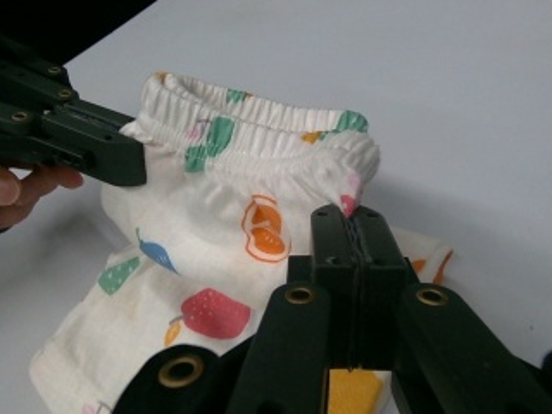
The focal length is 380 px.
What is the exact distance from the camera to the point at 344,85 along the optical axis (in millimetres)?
263

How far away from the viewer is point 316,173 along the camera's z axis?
0.110 m

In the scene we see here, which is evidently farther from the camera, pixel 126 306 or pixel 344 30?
pixel 344 30

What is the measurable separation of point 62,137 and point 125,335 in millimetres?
88

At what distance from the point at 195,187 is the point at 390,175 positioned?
10.3 cm

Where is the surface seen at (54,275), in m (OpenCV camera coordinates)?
(-0.138, 0.043, 0.244)

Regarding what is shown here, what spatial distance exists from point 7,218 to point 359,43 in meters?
0.263

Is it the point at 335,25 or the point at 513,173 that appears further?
the point at 335,25

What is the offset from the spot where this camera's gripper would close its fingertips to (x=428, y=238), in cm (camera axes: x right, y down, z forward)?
(5.0, 0.6, 4.9)

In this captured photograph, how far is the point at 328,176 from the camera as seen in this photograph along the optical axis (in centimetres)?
10.8

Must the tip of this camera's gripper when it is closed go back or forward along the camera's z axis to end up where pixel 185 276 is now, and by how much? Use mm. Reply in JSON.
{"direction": "forward", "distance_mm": 44}

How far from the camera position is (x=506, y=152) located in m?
0.176

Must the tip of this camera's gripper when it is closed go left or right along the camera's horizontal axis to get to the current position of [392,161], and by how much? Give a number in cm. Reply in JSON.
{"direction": "right", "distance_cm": 4.5}

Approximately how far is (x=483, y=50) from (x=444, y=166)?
0.347ft

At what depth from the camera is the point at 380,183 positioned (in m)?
0.192

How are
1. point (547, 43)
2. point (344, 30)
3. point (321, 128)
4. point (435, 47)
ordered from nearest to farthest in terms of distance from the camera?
point (321, 128) → point (547, 43) → point (435, 47) → point (344, 30)

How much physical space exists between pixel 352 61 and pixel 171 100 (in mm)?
180

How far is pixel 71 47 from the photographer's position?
1.964ft

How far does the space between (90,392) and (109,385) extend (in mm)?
13

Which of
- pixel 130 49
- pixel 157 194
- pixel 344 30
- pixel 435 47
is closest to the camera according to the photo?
pixel 157 194

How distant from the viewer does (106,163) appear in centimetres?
16.1

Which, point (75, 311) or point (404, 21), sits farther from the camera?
point (404, 21)

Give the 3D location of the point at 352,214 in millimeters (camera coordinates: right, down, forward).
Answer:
(21, 2, 100)

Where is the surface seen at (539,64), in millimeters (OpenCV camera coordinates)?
(154, -83, 206)

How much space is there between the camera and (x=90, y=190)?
11.53 inches

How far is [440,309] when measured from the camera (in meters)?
0.063

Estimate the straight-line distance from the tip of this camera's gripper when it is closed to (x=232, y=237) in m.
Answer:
0.041
